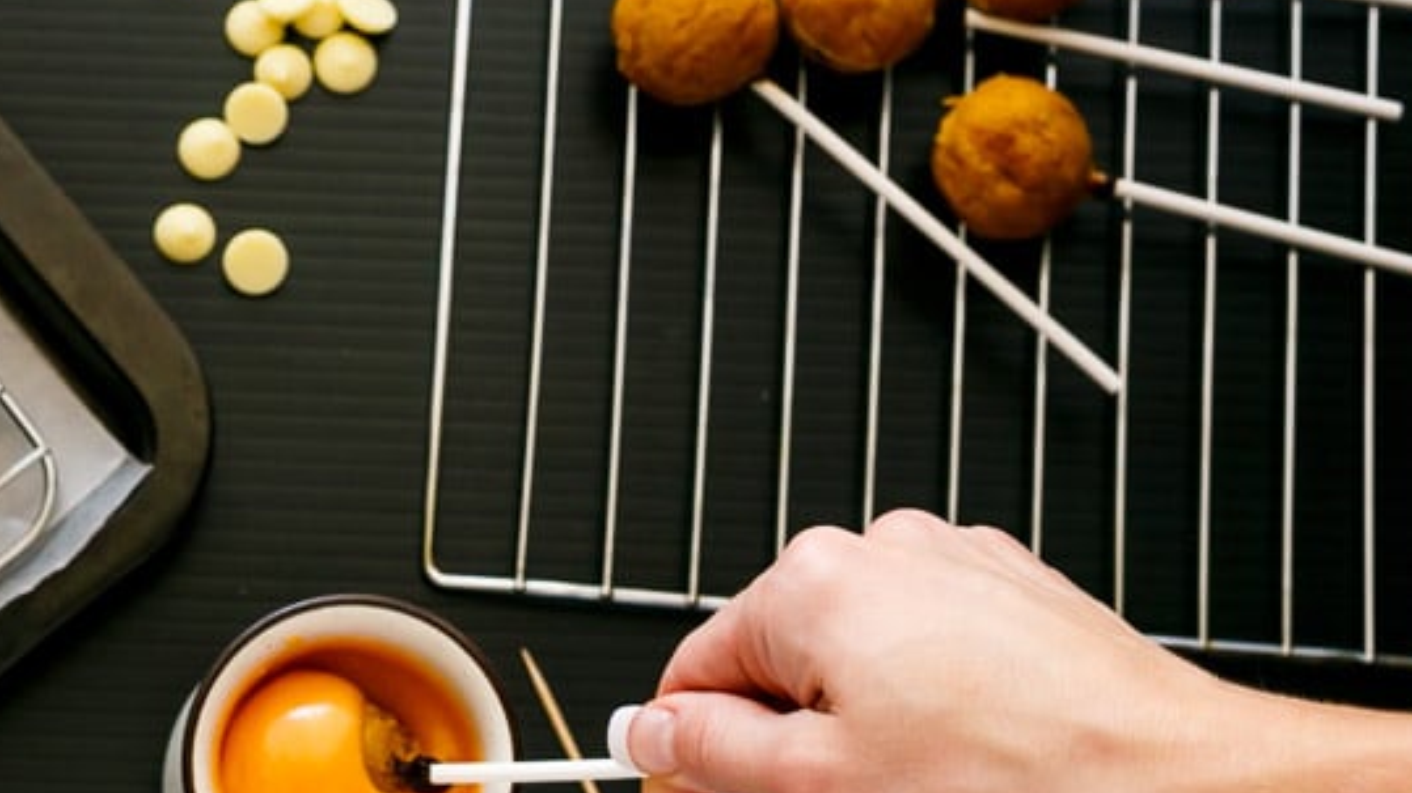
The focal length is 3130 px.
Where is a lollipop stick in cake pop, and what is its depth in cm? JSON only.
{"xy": [1188, 66], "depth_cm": 73.3}
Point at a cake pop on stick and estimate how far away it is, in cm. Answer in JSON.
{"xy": [732, 48], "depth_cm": 71.6}
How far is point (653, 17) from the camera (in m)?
0.715
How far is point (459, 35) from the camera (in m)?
0.740
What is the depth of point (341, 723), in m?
0.668
